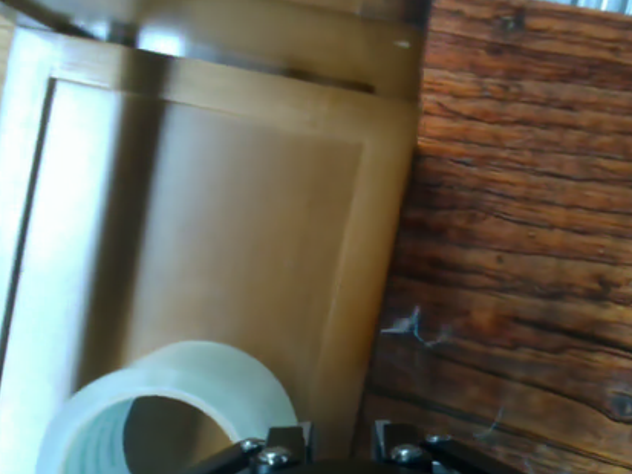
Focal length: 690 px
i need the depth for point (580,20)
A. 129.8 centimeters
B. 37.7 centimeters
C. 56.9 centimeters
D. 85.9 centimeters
C
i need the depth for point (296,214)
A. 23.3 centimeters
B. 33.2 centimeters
B
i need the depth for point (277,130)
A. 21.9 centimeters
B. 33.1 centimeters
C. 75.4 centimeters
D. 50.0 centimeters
B
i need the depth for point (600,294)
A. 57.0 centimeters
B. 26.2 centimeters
A
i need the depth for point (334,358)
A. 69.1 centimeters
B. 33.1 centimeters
B
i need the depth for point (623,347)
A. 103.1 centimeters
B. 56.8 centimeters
B
